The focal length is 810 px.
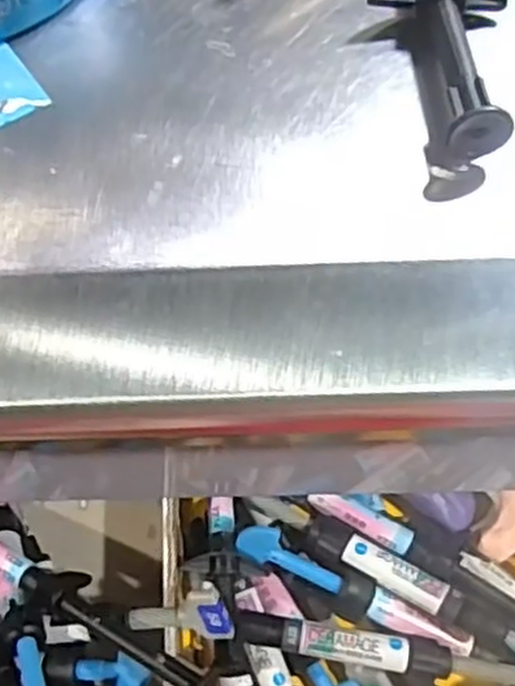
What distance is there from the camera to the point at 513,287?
0.617ft

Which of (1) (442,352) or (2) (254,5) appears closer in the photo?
(1) (442,352)

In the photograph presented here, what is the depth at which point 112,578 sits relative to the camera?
0.33 metres

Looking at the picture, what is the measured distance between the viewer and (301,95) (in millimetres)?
214

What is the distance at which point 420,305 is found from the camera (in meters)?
0.19

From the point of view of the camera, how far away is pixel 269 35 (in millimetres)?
224

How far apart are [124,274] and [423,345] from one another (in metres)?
0.07

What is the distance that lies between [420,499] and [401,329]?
169 mm

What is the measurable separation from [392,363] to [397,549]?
0.15 m

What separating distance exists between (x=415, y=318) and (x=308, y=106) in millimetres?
65

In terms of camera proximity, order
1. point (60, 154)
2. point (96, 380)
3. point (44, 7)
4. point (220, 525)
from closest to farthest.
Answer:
1. point (96, 380)
2. point (60, 154)
3. point (44, 7)
4. point (220, 525)

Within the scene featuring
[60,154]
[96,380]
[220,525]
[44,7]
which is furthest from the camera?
[220,525]

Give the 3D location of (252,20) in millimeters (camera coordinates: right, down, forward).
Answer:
(-2, -89, 228)

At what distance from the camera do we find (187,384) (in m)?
0.18

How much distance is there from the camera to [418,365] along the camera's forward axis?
18.4 cm

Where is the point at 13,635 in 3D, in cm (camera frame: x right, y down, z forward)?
(-8.5, 10.2, 27.3)

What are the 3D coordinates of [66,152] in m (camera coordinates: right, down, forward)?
(-0.048, -0.048, 0.203)

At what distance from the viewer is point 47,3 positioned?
223 mm

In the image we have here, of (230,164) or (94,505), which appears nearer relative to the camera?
(230,164)

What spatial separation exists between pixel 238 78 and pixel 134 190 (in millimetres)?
45

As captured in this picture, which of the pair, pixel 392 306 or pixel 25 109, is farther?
pixel 25 109

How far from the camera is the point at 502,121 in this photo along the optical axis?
0.636 feet

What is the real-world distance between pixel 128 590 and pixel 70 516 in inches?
1.58
